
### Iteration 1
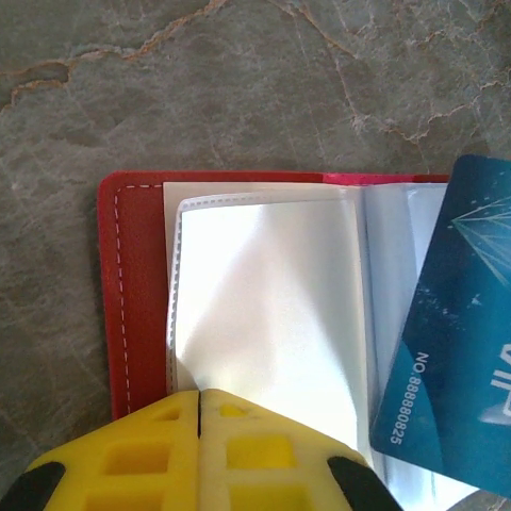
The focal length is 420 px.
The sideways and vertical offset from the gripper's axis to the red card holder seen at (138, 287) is 1 in to the left and 1 in up.

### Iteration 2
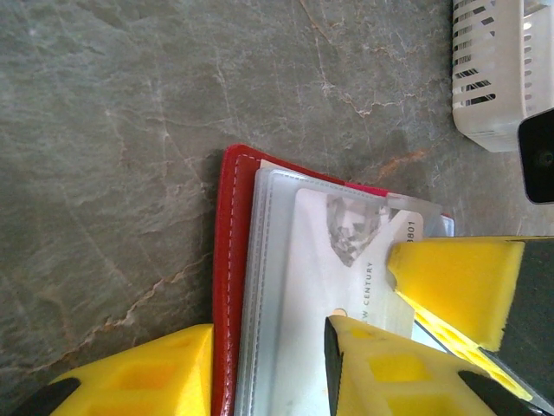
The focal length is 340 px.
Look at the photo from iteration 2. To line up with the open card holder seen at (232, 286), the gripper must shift left.
